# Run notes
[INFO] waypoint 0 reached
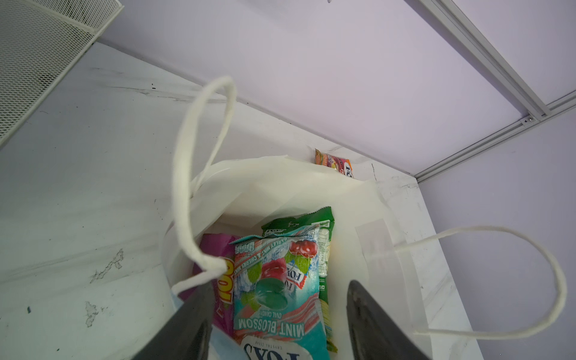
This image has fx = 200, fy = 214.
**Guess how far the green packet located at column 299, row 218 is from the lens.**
31.4 cm

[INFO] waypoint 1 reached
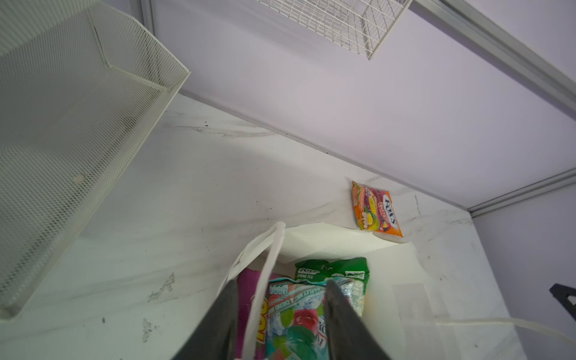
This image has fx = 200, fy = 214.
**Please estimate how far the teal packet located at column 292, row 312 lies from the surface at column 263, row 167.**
32.9 cm

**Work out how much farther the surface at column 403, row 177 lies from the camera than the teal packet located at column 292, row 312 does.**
46.0 cm

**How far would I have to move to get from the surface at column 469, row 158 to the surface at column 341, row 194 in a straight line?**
41.4 cm

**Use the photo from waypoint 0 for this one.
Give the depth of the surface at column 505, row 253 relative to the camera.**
63.3 cm

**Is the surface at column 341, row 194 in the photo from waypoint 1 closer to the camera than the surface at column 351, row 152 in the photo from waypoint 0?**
Yes

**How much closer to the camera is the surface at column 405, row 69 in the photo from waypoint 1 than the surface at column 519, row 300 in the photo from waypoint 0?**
14.5 cm

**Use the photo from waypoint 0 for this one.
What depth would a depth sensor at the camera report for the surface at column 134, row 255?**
30.8 cm

